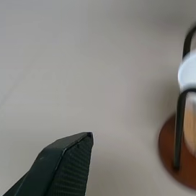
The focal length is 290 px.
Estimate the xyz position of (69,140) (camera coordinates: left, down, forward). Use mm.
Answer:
(9, 13, 92)

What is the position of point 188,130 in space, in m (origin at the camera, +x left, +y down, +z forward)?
(-0.079, 0.028, 0.240)

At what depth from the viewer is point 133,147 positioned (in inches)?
11.48

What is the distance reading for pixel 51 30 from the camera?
1.473 ft

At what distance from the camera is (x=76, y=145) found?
8.7cm

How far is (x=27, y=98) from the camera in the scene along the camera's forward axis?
1.197 ft

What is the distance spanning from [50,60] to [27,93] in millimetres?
61

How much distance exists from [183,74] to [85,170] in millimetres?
156

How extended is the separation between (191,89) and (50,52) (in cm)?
26.8

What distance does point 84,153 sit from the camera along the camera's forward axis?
0.094 metres

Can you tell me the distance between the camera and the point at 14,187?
0.228 ft

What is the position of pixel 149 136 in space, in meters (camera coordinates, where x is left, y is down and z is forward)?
(-0.055, 0.041, 0.296)

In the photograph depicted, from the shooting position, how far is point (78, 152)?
88 millimetres

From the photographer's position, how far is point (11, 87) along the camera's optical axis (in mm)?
382

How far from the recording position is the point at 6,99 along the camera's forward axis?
0.370m
